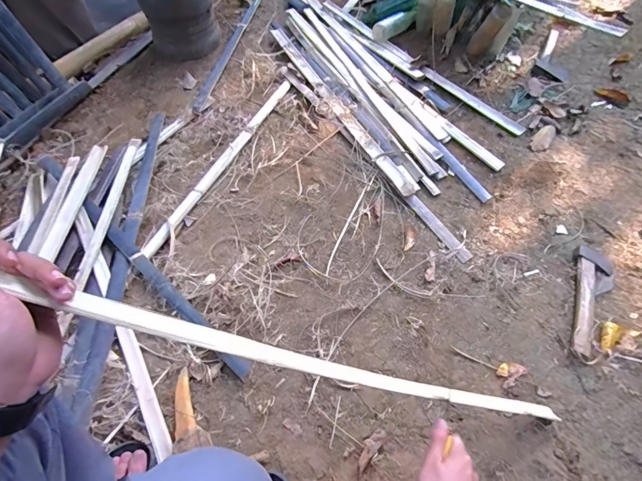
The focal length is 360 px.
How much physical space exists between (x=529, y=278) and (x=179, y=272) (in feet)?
2.632

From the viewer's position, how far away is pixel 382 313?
778mm

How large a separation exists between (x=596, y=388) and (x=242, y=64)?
1.333 meters

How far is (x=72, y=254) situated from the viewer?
2.724 ft

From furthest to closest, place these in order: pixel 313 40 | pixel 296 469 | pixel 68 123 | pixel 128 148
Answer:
pixel 313 40 > pixel 68 123 > pixel 128 148 > pixel 296 469

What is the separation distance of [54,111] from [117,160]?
31.8 cm

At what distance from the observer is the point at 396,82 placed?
115.1 centimetres

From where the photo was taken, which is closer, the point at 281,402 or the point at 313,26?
the point at 281,402

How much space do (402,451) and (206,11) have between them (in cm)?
141.5

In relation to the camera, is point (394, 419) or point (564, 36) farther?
point (564, 36)

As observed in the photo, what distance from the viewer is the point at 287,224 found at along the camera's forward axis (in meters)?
0.898

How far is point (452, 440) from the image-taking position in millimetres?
486

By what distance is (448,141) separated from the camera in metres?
1.042

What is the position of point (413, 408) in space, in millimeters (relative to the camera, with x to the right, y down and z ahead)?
(175, 320, 683)

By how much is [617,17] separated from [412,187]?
1324 mm

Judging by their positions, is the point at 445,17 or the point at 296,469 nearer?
the point at 296,469

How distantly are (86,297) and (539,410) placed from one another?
0.738m

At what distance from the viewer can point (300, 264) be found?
2.757 ft

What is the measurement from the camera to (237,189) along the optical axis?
0.967m

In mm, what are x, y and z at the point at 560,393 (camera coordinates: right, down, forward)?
(463, 297, 697)

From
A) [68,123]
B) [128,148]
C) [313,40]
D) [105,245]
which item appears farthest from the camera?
[313,40]

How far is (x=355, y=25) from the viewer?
133.2 cm

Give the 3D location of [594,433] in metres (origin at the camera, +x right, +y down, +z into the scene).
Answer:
(0.501, 0.354, 0.659)
